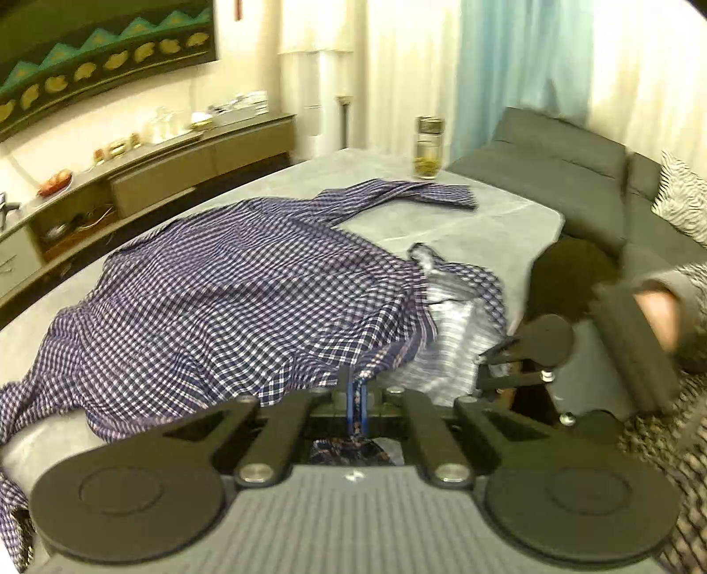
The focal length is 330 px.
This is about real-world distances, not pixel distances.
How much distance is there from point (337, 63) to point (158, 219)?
56.95 inches

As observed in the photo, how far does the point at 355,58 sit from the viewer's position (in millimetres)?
1739

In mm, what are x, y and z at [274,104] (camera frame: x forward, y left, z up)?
(1979, 565, 1409)

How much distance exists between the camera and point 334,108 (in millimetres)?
1886

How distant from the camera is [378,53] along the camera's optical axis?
1.619 metres

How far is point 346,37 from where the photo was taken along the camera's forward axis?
1599mm

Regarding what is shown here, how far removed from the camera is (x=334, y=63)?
5.480 feet

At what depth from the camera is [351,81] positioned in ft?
6.042

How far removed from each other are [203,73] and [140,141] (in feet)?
1.873

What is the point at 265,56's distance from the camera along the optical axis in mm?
1725

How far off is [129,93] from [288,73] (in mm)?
1000

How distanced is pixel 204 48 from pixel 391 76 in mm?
1178

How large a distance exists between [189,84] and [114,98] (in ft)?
1.609

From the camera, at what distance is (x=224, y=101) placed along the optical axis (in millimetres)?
1728

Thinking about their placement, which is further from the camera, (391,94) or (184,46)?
(391,94)

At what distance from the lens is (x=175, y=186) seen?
1478mm

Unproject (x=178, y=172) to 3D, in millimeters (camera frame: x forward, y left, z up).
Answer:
(1460, 925, 690)

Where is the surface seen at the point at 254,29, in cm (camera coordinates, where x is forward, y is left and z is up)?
(154.6, 66.2, 182.1)

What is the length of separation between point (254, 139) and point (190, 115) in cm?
48.0
